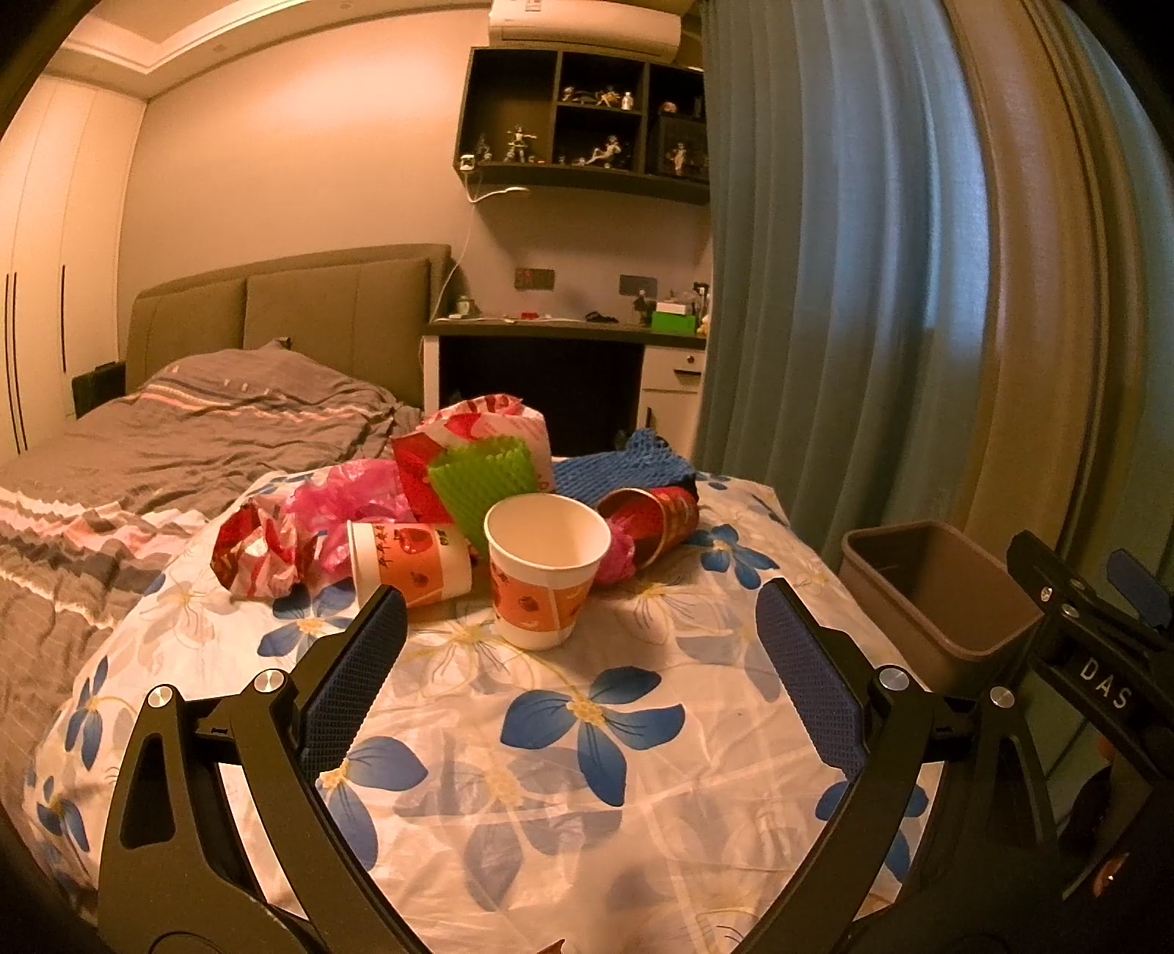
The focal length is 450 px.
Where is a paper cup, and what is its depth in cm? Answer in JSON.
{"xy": [548, 544], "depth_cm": 27.1}
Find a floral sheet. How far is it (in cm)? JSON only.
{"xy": [633, 787], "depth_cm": 18.5}
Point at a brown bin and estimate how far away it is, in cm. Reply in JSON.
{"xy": [943, 601], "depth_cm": 45.4}
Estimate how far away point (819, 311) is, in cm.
82.5
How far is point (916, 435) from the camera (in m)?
0.66
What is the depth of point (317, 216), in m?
1.51
